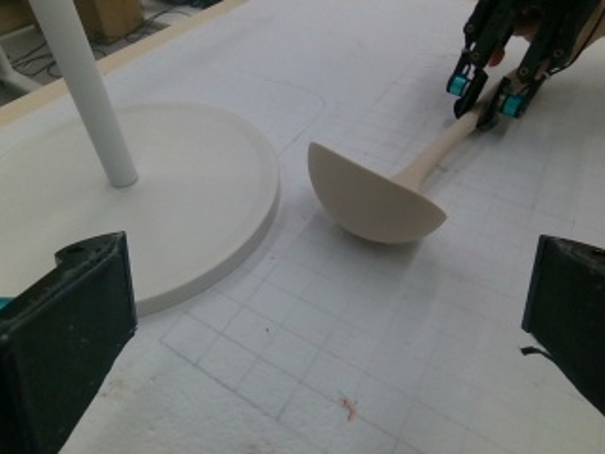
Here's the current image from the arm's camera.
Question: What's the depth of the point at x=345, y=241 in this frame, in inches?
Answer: 10.0 in

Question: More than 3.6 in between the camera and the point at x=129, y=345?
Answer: Yes

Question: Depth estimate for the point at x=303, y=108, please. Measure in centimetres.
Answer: 36.3 cm

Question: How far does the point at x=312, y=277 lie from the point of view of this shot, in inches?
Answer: 9.2 in

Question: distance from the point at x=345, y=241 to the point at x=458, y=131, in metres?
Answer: 0.128 m

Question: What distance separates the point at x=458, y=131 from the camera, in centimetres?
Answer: 30.4 cm

